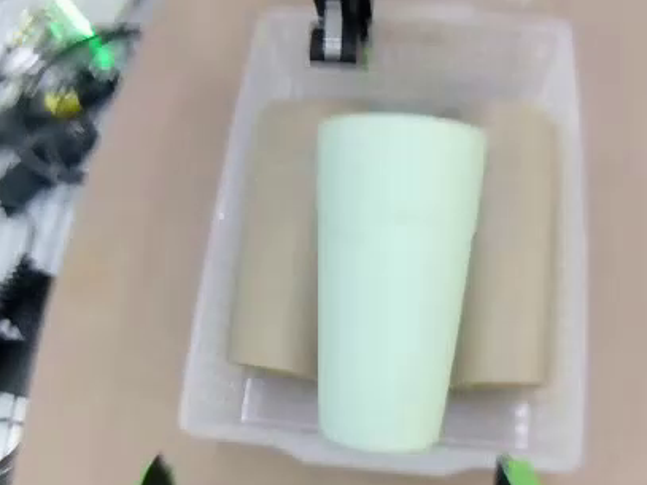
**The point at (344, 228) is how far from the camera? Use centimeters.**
26.0 cm

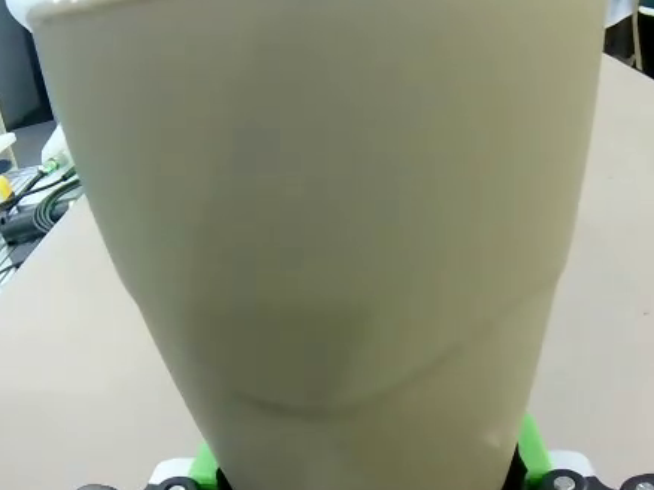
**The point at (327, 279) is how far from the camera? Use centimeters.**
6.1 cm

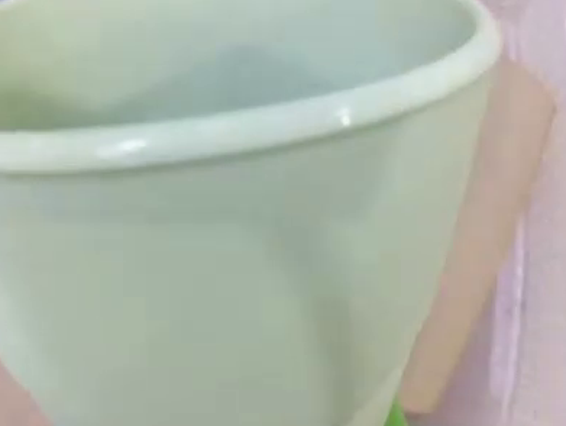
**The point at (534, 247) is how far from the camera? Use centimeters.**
27.3 cm

